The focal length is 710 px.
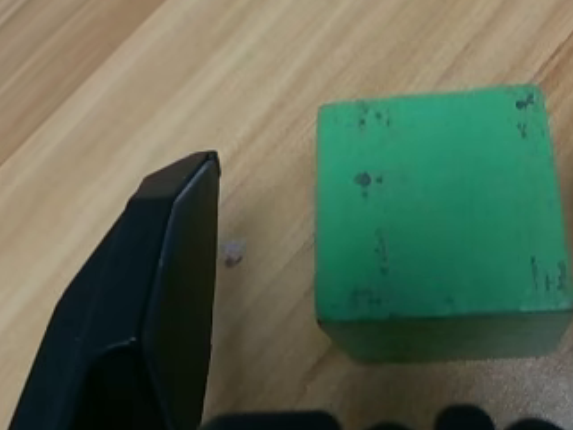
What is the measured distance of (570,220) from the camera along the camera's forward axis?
14.5cm

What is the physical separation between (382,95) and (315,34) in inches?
1.04

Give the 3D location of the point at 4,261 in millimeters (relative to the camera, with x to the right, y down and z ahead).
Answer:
(-67, 11, 176)

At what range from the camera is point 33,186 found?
0.596 ft

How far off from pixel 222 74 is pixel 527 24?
0.078 meters

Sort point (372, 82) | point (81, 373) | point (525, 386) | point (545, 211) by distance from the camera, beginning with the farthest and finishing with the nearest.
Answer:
1. point (372, 82)
2. point (525, 386)
3. point (545, 211)
4. point (81, 373)

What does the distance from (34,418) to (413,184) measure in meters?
0.066

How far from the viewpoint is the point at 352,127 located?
12.1 cm

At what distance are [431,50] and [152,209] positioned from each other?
96mm

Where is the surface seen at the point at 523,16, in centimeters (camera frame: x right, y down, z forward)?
(5.8, -4.9, 16.6)

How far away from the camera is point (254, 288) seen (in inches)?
6.21

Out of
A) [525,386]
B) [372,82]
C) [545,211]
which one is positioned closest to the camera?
[545,211]

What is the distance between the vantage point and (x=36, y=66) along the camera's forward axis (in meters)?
0.196

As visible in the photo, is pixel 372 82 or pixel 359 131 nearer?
pixel 359 131

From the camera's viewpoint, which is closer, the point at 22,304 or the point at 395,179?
the point at 395,179

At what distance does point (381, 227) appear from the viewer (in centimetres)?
11.4

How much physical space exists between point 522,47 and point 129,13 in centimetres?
10.7

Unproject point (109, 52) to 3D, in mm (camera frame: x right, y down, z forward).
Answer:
(-48, -45, 192)

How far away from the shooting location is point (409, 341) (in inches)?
4.88

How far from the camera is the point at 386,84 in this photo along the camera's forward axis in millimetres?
168

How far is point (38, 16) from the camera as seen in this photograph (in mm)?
203

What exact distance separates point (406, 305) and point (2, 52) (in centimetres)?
14.8

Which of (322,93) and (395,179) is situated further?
(322,93)
